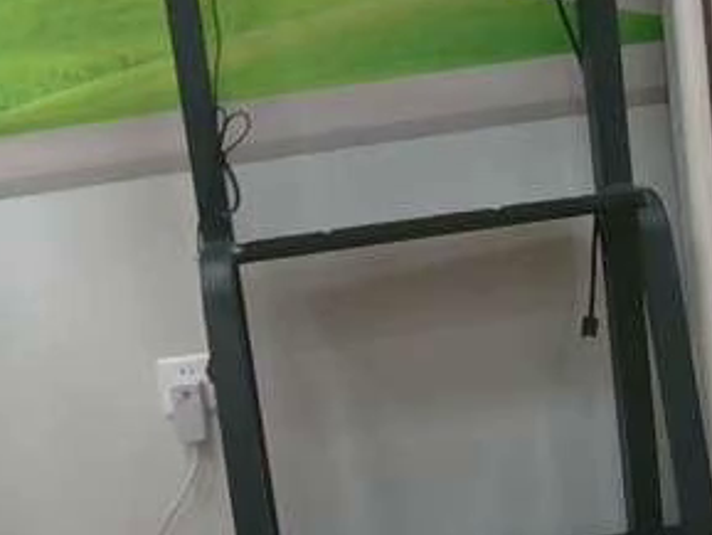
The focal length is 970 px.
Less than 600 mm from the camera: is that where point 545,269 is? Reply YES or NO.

NO.

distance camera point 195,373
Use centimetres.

136 cm.

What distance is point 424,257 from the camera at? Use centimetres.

137 cm.

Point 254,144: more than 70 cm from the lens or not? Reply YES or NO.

YES.

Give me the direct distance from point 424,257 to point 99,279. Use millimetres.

461 mm.

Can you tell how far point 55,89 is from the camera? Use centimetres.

135 cm.

